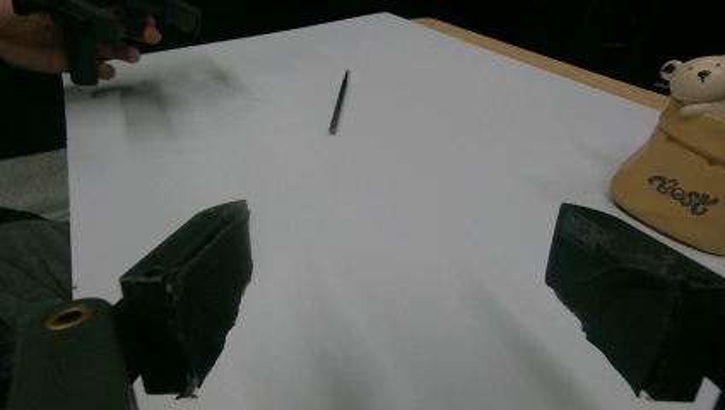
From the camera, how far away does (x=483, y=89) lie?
1.335 ft

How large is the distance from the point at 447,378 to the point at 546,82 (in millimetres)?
374

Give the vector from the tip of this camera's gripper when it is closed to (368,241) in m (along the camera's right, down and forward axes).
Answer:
(-0.004, 0.014, 0.124)

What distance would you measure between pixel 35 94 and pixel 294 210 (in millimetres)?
1486

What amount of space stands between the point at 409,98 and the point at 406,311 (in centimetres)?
26.1

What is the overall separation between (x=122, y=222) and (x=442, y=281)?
21.7 cm

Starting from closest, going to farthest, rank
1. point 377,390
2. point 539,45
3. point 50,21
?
1. point 377,390
2. point 50,21
3. point 539,45

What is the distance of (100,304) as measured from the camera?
0.064 m

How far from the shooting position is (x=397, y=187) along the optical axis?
27.9 centimetres

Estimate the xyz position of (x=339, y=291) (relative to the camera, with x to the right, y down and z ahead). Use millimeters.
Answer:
(-12, 48, 208)

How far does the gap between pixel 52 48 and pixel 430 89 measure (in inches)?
15.13

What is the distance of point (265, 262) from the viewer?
225 mm

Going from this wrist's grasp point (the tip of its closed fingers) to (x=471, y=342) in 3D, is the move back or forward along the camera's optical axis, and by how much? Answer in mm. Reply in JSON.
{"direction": "forward", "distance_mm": 71}

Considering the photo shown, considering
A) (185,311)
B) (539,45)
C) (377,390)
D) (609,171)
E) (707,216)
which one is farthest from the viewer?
(539,45)

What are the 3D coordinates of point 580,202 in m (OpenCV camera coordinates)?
(0.155, -0.003, 0.261)

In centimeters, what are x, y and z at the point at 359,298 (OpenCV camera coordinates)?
(-0.1, 5.1, 20.5)

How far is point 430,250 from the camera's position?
230 millimetres

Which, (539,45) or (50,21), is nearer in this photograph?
(50,21)

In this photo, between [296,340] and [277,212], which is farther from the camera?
[277,212]

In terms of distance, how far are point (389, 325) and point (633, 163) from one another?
0.194m

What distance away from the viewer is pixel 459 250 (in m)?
0.230

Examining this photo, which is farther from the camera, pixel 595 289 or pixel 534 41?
pixel 534 41

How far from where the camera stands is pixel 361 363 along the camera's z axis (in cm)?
17.7

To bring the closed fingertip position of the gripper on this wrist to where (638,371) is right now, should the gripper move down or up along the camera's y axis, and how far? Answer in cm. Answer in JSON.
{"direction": "down", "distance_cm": 2.2}

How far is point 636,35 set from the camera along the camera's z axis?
1.432 meters

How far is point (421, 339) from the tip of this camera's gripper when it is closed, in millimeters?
96

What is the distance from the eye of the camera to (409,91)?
407 mm
